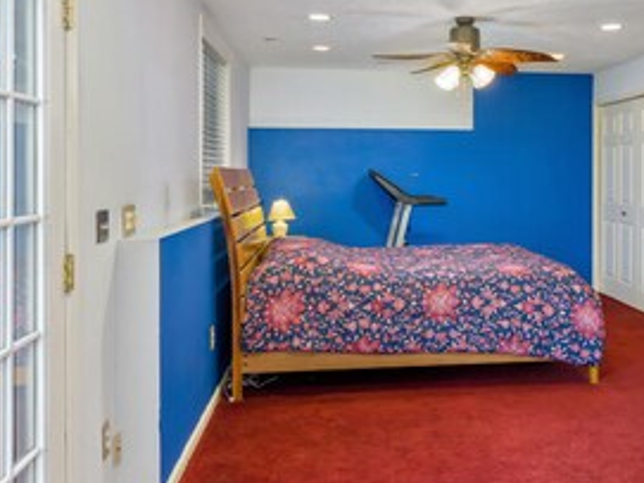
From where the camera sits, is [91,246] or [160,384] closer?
[91,246]

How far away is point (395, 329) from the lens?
3.59 metres

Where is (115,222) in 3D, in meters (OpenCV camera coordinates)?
(-0.69, -0.08, 2.32)

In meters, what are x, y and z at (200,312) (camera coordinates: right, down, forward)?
(-0.53, 0.32, 3.14)

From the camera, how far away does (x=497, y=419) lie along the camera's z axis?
3.11 meters

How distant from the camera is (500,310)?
140 inches

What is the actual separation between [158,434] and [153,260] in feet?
2.13

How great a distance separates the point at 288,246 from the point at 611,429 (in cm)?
228

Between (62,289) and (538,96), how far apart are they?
5093 mm

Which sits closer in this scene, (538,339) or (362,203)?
(538,339)

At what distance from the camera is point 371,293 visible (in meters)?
3.61

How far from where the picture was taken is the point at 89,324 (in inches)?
82.9

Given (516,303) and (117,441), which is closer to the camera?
(117,441)

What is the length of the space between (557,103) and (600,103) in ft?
1.40

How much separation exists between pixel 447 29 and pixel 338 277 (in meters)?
1.92

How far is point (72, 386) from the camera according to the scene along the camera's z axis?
1982 millimetres

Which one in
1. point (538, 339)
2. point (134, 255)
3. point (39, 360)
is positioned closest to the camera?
point (39, 360)

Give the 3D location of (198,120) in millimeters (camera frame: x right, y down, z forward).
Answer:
(-684, -735, 3757)

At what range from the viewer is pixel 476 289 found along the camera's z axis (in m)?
3.59

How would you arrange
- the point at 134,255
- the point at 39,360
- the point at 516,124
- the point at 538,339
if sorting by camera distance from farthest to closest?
the point at 516,124 → the point at 538,339 → the point at 134,255 → the point at 39,360

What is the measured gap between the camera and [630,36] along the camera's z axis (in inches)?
162

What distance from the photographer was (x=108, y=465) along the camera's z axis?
234 centimetres

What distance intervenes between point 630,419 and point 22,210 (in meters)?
2.81
